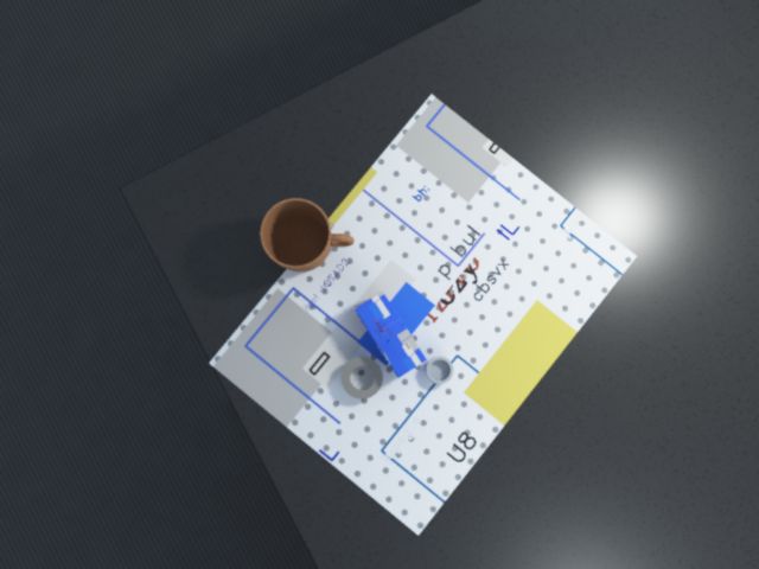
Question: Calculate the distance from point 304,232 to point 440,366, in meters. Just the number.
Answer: 0.260

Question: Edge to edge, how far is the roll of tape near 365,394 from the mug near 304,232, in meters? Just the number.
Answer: 0.131

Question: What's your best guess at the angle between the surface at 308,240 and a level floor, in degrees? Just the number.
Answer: 0

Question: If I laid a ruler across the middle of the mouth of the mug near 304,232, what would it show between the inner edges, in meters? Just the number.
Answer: 0.083

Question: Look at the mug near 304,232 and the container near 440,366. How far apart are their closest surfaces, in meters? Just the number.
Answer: 0.185

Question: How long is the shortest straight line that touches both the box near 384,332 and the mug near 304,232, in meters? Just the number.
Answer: 0.073

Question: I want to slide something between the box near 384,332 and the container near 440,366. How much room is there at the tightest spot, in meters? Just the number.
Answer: 0.005

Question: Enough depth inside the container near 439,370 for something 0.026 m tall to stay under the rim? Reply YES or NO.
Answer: NO

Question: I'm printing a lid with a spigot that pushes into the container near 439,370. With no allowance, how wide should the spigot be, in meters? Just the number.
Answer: 0.028

